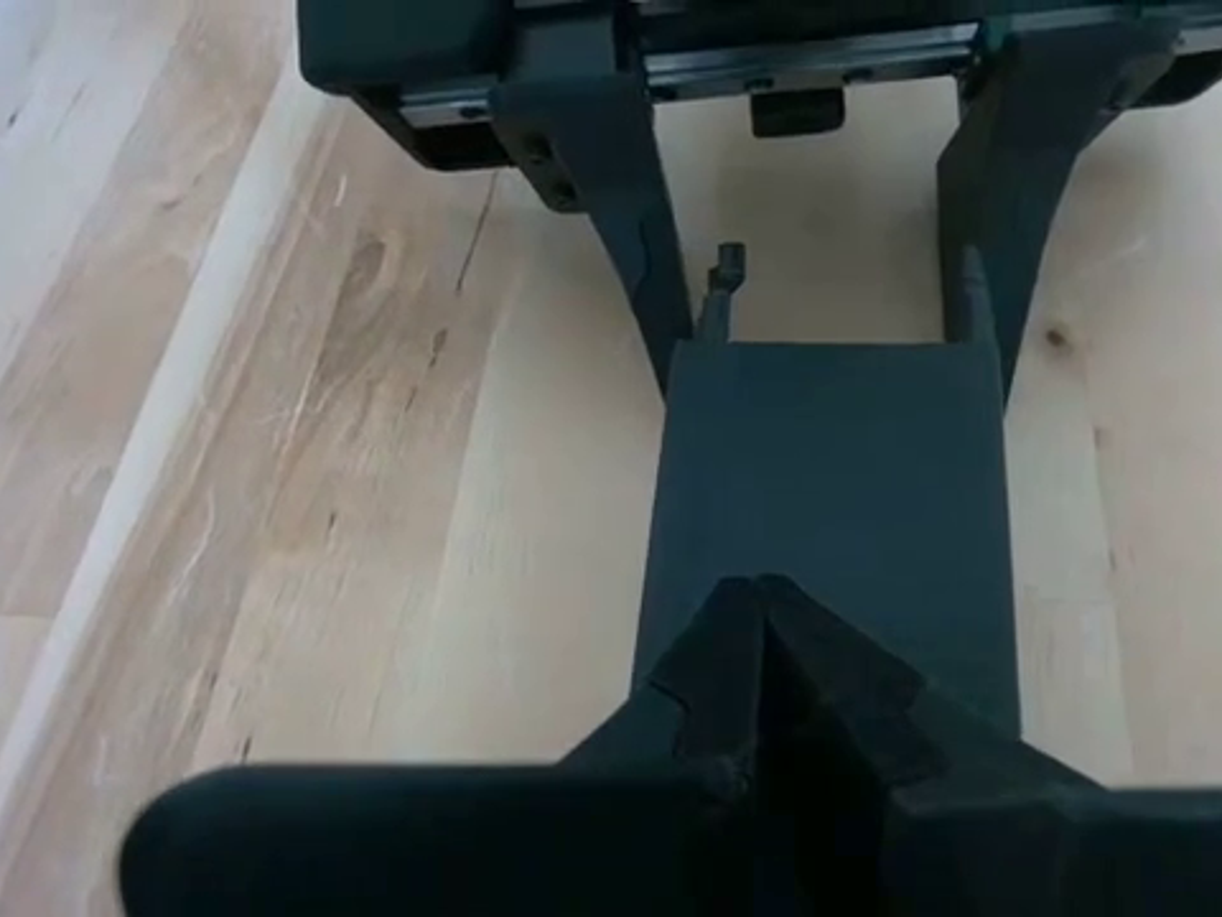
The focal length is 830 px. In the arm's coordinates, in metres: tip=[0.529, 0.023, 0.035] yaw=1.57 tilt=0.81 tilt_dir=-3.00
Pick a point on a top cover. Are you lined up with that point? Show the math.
Top cover: at (838, 548)
Where the gripper would land if lowered vertically: (768, 669)
Error right in the image ~ 0.012 m
Error up in the image ~ 0.009 m
Image right, in the arm's axes = (cos(yaw), sin(yaw)) = (cos(1.57), sin(1.57)) = (0.001, 1.000)
Image up, in the arm's axes = (-sin(yaw), cos(yaw)) = (-1.000, 0.001)
Move = error right * image right + error up * image up = 0.012 * (0.001, 1.000) + 0.009 * (-1.000, 0.001) = (-0.009, 0.012) m
Goal = tip + move = (0.529, 0.023) + (-0.009, 0.012) = (0.520, 0.035) m
Length of the move = sqrt((-0.009)**2 + 0.012**2) = 0.015 m
Lined up (within 0.02 m)? 0.015 < 0.02, so yes
